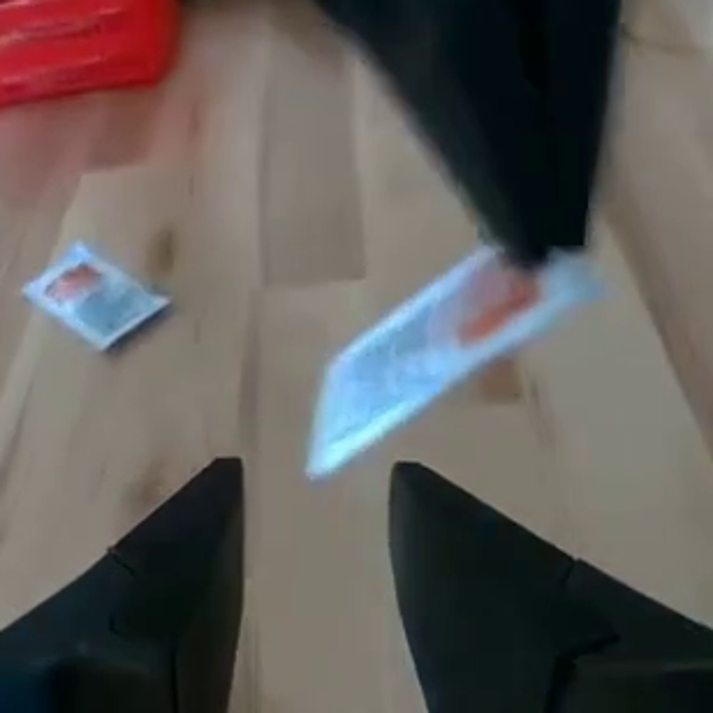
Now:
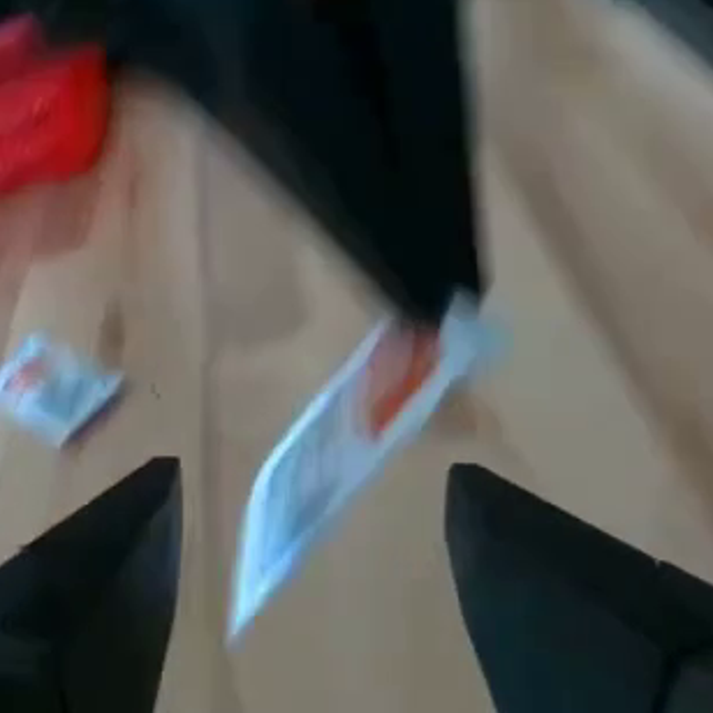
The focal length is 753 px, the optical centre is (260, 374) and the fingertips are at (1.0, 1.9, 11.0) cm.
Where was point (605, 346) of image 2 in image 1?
[657, 333]
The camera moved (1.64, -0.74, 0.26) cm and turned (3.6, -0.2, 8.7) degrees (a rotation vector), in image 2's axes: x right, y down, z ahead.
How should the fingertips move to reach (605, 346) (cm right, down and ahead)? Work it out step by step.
In image 1: (657, 333)
Lens distortion: small
Corrected for the turn = (657, 333) rotated by (-3.6, 0.2, -8.7) degrees = (652, 321)
Shift in x = 652 - 605 = 47 px
Pixels from centre = 652 - 260 = 392 px
Depth = (focal length * move right - pixels from centre * move ahead) / shift = (753 * 1.64 - 392 * 0.26) / 47 = (1234.92 - 101.92) / 47 = 1133 / 47 = 24.1 cm
Right of the camera = (x - centre x) * depth / focal length = (605 - 260) * 24.1 / 753 = 11.0 cm
Down from the camera = (y - centre y) * depth / focal length = (346 - 374) * 24.1 / 753 = -0.9 cm
From the fingertips = (right, down, depth) - fingertips = (11.0, -0.9, 24.1) - (1.0, 1.9, 11.0) = (10.0, -2.8, 13.1) cm
If I closed now, would that point be between the fingertips? no
